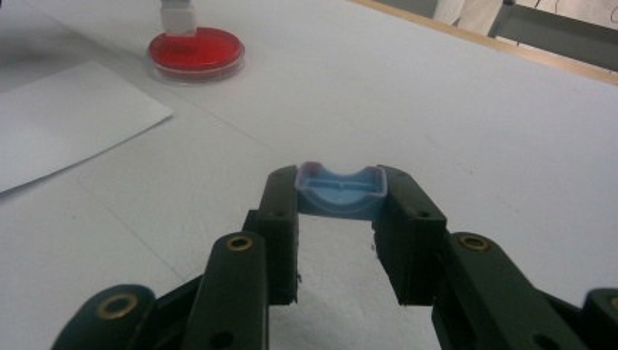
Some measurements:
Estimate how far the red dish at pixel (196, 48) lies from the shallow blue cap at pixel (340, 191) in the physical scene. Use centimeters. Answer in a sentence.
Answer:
The real-world distance between the shallow blue cap at pixel (340, 191) and the red dish at pixel (196, 48) is approximately 24 centimeters.
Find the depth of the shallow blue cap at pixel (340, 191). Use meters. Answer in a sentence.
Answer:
The depth of the shallow blue cap at pixel (340, 191) is 0.08 meters.
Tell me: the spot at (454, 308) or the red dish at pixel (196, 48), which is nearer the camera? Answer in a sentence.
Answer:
When the spot at (454, 308) and the red dish at pixel (196, 48) are compared by distance to the camera, the closer is the spot at (454, 308).
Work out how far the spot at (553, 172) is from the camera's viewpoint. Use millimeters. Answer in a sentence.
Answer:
From the lens, the spot at (553, 172) is about 214 millimeters away.
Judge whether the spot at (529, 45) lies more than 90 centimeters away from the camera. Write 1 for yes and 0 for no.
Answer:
1
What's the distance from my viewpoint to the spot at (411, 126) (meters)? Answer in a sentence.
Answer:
The camera sees the spot at (411, 126) at a depth of 0.24 meters.
